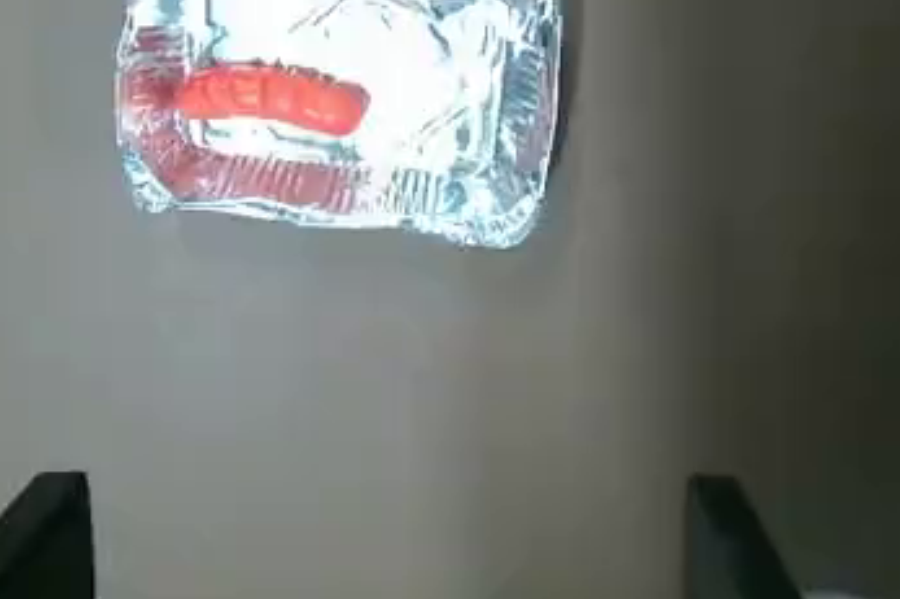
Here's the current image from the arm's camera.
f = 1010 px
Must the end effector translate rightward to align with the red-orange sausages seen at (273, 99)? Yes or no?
no

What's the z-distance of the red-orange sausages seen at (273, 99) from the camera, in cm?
54cm

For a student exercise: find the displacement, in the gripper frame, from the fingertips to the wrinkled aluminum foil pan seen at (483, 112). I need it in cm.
right by 2cm / up by 3cm / forward by 39cm

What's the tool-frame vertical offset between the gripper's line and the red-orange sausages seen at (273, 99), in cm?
up by 4cm

